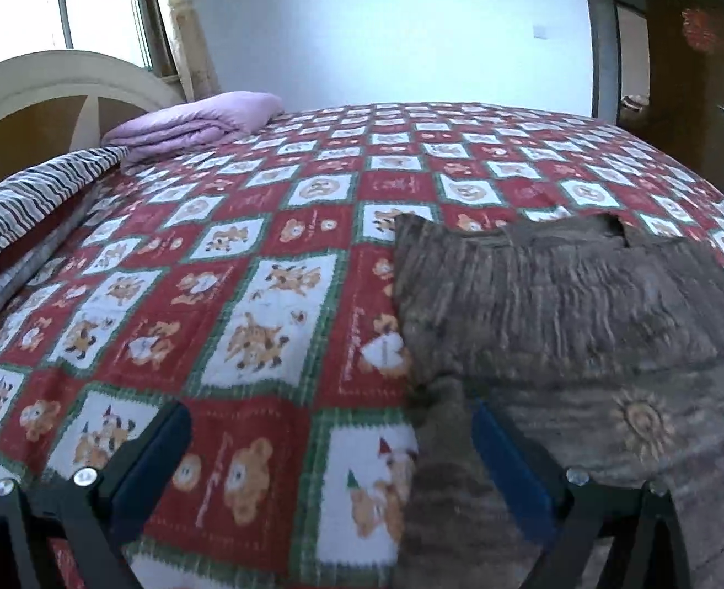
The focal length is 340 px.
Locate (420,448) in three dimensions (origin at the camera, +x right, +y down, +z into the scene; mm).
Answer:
(29, 73, 148)

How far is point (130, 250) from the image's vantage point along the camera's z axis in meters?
0.354

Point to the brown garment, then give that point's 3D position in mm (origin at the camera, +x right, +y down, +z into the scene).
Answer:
[576,330], at (148, 23, 197)

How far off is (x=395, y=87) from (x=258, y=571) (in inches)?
82.59

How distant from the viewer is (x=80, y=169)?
17.17 inches

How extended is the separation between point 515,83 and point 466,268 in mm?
2081

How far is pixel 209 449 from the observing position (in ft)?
0.498

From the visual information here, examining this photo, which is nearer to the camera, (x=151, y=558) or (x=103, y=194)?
(x=151, y=558)

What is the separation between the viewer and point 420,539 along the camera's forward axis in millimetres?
113

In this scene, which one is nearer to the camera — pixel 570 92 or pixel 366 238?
pixel 366 238

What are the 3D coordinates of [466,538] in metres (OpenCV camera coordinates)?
(0.047, 0.101, 0.111)

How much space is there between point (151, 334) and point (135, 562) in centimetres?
17.6

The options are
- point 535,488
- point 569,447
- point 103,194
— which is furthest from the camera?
point 103,194

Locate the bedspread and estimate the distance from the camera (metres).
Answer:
(251, 286), 0.268 metres

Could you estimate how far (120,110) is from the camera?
2.733 feet

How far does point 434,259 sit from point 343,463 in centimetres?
16.6

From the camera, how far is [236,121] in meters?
0.782

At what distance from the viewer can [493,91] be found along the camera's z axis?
1.678 metres

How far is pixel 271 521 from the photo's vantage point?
0.401 ft
